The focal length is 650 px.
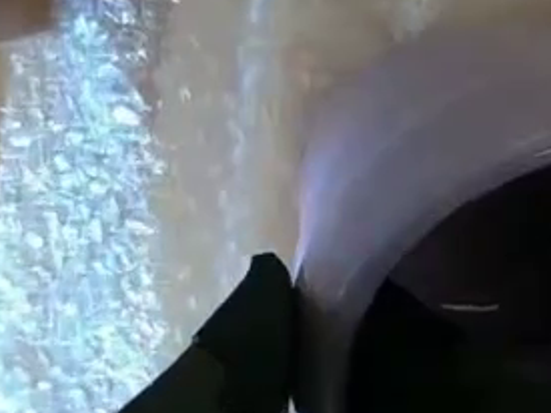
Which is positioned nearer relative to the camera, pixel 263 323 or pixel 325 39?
pixel 263 323

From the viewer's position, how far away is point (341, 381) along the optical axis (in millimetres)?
86

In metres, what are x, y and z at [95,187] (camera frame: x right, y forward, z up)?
(-0.052, 0.185, 0.006)

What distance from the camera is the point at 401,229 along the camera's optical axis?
0.08 m

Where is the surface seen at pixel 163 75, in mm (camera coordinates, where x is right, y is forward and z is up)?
(-31, 173, 36)

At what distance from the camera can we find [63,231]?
0.625 feet

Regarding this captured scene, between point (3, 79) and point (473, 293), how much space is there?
14.0 centimetres

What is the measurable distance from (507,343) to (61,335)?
0.427 ft

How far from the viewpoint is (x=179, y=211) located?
18.6 centimetres

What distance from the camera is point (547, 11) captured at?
16.3 cm

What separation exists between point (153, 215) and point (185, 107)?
33 mm

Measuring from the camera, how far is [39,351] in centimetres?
20.5

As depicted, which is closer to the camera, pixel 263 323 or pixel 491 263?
pixel 263 323

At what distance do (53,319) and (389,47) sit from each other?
0.13 m

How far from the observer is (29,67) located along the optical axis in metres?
0.17

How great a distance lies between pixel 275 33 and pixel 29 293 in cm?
10.9

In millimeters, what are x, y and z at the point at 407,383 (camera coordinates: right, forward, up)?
(13, 68, -18)

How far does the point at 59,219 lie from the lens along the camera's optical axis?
0.19 metres

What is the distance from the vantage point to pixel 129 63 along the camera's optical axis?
173 mm
